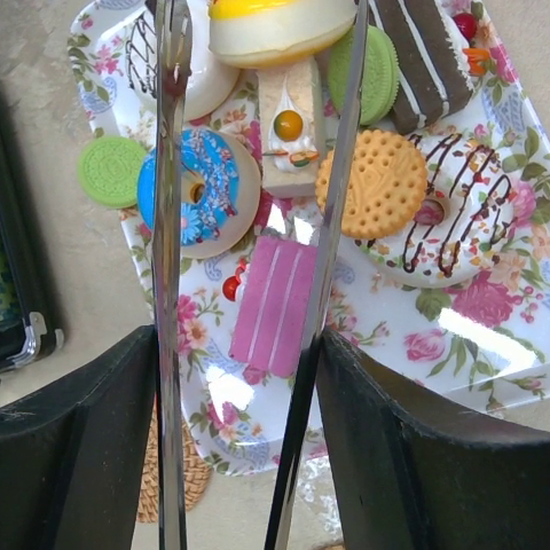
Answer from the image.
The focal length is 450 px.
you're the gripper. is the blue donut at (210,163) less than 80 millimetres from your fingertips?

No

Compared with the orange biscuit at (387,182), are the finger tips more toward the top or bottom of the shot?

The finger tips are nearer the bottom of the shot than the orange biscuit at (387,182).

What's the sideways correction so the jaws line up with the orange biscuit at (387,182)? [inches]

Looks like 2.5 inches to the right.

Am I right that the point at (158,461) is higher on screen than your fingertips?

No.

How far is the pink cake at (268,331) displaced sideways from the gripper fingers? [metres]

0.015 metres to the right to line up with the pink cake at (268,331).

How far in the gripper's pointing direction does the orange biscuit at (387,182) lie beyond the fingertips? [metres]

Estimated 0.070 metres.

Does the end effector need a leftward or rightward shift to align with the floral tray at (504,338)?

Right!

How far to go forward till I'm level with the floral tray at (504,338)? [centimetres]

Around 3.3 centimetres to go.

